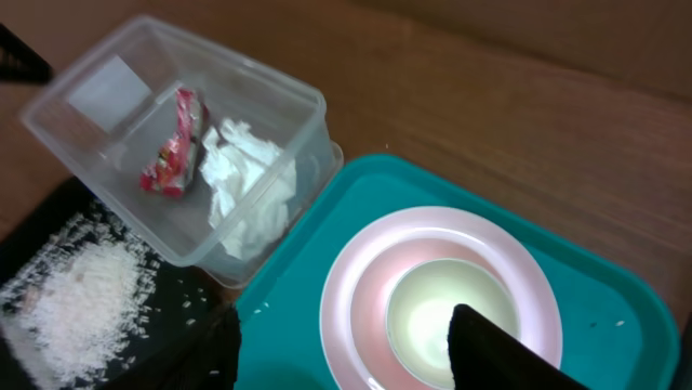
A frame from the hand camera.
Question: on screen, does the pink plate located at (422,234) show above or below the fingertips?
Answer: In the photo, the pink plate located at (422,234) is above the fingertips.

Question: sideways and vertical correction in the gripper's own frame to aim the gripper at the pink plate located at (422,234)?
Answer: The alignment correction needed for the pink plate located at (422,234) in the end effector's frame is 7.1 centimetres to the right and 9.7 centimetres down.

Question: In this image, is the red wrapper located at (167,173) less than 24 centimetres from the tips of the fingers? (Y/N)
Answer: N

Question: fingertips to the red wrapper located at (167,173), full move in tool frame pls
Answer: You'd move 20.7 centimetres to the left, 7.7 centimetres down and 30.6 centimetres forward.

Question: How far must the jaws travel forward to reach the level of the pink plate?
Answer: About 20.6 centimetres.

